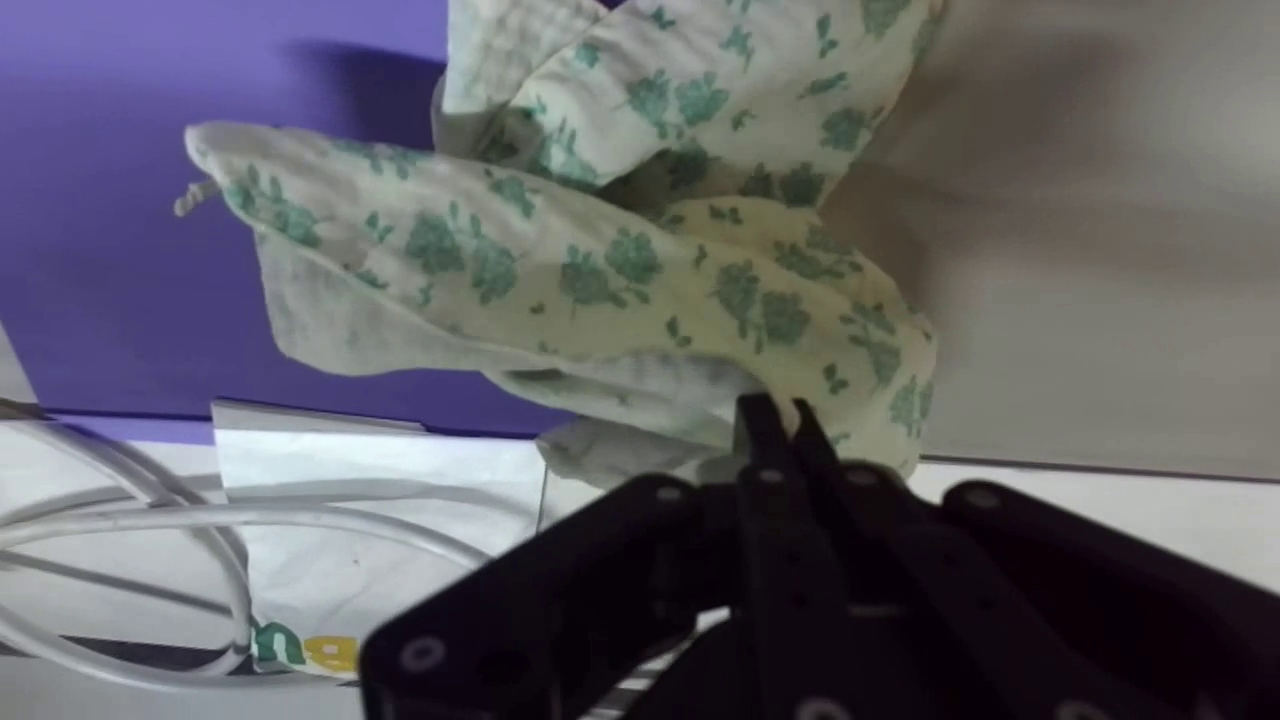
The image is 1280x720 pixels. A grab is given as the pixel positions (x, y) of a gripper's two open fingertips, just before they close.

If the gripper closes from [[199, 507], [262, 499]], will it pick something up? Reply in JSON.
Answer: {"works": false, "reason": "too_narrow"}

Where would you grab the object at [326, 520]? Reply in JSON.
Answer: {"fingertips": [[263, 476], [282, 533]]}

